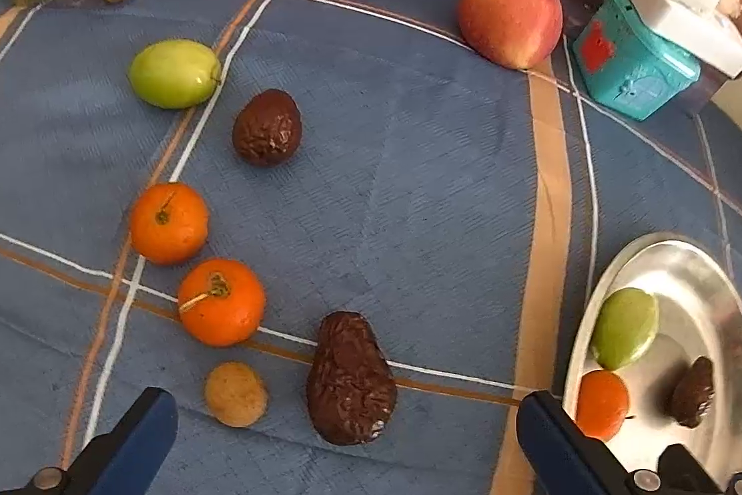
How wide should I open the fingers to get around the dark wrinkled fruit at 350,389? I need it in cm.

3.4

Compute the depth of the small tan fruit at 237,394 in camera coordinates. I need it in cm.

14.7

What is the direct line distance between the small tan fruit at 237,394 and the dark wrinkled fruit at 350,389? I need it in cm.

4.3

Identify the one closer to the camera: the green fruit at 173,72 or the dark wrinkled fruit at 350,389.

dark wrinkled fruit

